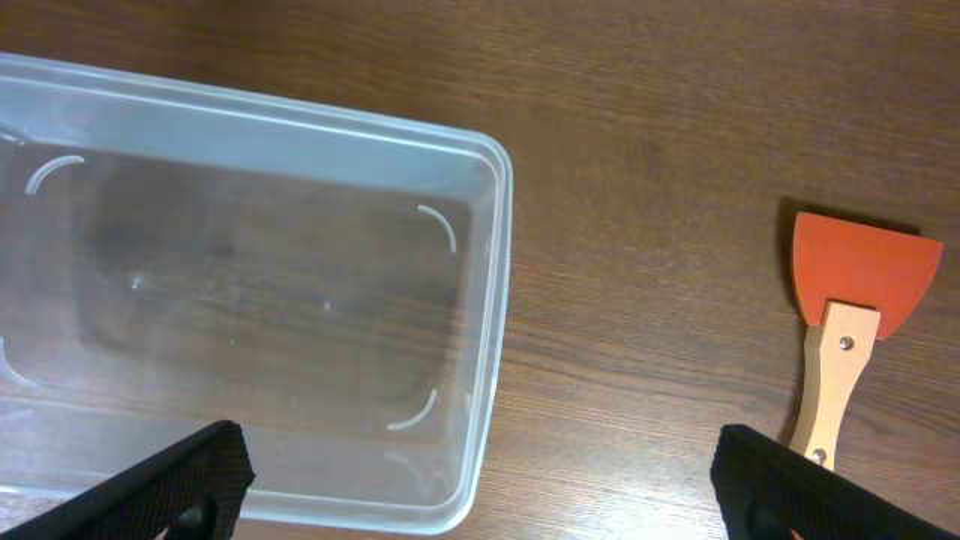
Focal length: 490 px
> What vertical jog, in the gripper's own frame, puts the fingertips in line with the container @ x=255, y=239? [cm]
down: 4.6
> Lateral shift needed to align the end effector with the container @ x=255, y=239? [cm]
left: 14.9
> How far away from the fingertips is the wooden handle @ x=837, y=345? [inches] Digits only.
12.7
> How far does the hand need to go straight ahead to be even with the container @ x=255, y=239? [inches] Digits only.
9.1
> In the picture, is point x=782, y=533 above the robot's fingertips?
no
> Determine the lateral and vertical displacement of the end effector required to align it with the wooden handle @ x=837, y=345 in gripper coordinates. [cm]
right: 23.4, down: 10.5
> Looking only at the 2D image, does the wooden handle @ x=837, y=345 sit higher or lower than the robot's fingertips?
higher
